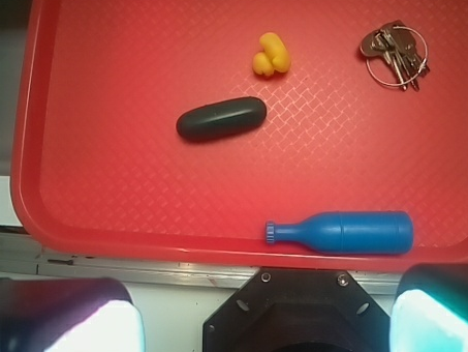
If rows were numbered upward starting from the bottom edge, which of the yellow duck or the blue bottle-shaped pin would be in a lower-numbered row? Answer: the blue bottle-shaped pin
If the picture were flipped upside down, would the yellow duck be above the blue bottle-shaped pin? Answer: no
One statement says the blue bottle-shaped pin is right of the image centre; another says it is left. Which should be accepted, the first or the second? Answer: the first
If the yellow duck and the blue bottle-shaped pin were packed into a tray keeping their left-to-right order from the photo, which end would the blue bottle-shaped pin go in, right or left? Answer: right
